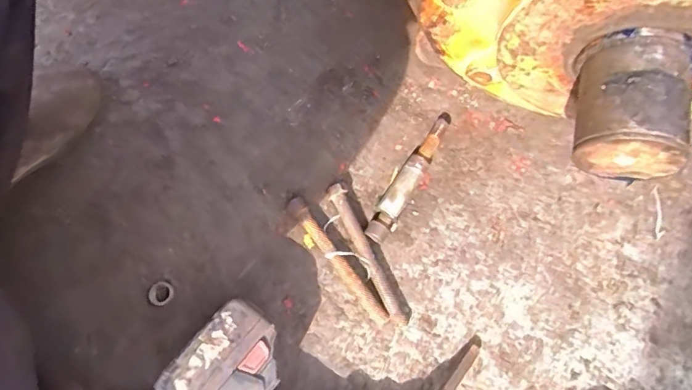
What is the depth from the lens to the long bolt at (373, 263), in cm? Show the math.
Opposite edges: (332, 184), (405, 324)
Real span parallel to the image plane ≈ 17.3 cm
Span in the image = sqrt((405 - 332)^2 + (324 - 184)^2) = 158 px
Focal length ≈ 490 px
Depth = focal length * real span / span in the image = 490 * 17.3 / 158 = 53.7 cm
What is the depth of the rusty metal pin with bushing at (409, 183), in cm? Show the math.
Opposite edges: (443, 112), (372, 240)
Real span parallel to the image plane ≈ 16.8 cm
Span in the image = sqrt((443 - 372)^2 + (240 - 112)^2) = 146 px
Depth = focal length * real span / span in the image = 490 * 16.8 / 146 = 56.4 cm
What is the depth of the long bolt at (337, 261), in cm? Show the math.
Opposite edges: (290, 200), (382, 323)
Real span parallel to the image plane ≈ 16.8 cm
Span in the image = sqrt((382 - 290)^2 + (323 - 200)^2) = 154 px
Depth = focal length * real span / span in the image = 490 * 16.8 / 154 = 53.5 cm
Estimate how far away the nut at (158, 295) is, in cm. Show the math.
Opposite edges: (147, 293), (174, 293)
Real span parallel to the image plane ≈ 2.9 cm
Span in the image = 174 - 147 = 27 px
Depth = focal length * real span / span in the image = 490 * 2.9 / 27 = 52.6 cm
